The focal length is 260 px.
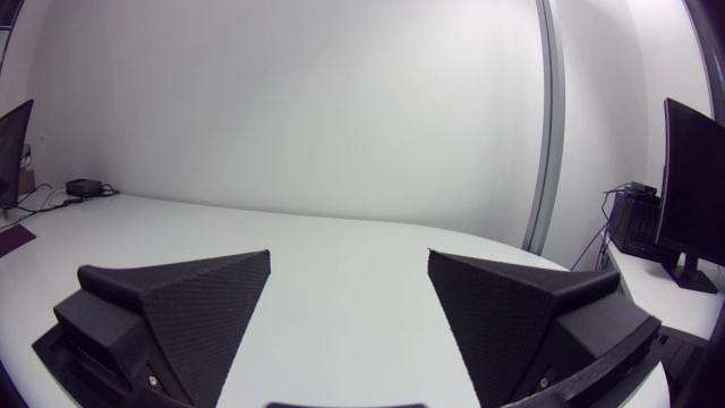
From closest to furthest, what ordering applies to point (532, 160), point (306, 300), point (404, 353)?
point (404, 353) → point (306, 300) → point (532, 160)

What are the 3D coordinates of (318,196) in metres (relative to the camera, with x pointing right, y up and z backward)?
(-0.105, -0.018, -0.791)

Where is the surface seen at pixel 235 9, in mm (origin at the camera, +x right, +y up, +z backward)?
(-398, 611, -644)

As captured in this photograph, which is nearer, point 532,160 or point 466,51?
point 466,51

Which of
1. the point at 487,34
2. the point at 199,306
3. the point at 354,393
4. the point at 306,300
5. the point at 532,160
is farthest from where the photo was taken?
the point at 532,160

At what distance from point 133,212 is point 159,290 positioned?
87.3 cm

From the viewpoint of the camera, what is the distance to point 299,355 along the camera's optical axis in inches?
10.03

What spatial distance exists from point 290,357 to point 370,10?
0.871 m

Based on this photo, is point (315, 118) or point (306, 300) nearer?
point (306, 300)

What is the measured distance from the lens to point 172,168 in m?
0.763

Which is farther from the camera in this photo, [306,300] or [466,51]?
[466,51]

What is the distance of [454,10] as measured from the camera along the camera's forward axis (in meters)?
0.658

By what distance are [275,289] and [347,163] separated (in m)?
0.466

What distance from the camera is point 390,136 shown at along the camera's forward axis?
75.4cm

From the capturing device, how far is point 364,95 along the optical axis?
72.7cm

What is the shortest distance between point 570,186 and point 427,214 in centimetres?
64.2

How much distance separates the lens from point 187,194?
784mm

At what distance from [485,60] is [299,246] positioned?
0.800m

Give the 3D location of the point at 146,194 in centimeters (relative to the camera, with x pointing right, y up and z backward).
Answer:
(-81.6, -1.4, -78.1)

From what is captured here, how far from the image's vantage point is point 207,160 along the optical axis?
760 mm

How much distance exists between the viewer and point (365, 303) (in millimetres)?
375

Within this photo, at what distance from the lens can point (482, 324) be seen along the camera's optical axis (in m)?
0.067

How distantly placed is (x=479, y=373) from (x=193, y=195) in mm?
943
